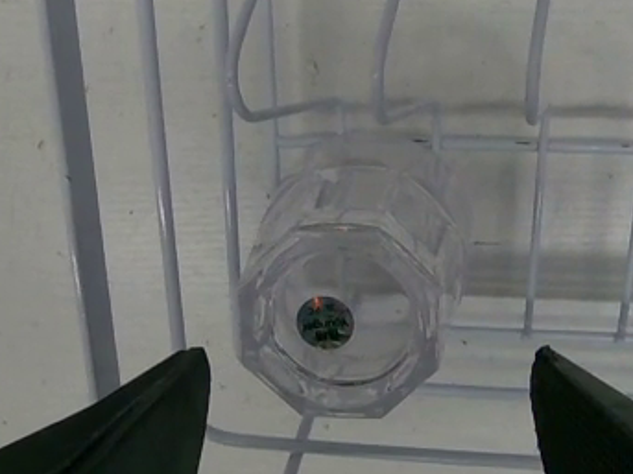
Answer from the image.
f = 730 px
Do you think the surface at 168,332 or the surface at 515,150 is closer to the camera?

The surface at 515,150

Please report the distance between the lens and the surface at 371,248. Report lengths in mm. Say it as you would aloud.

One hundred fifty-six millimetres

What's the camera depth reading for the surface at 87,301, in mm? Say it as you would aloud.

Two hundred seventy-seven millimetres

Distance of the surface at 549,87 from the lens, in mm? Say it as you would aloud.

Two hundred twenty-six millimetres

How far off is the surface at 436,148 from whoever took this picture, in mm? Say it as you would aloud.

Two hundred thirty-five millimetres

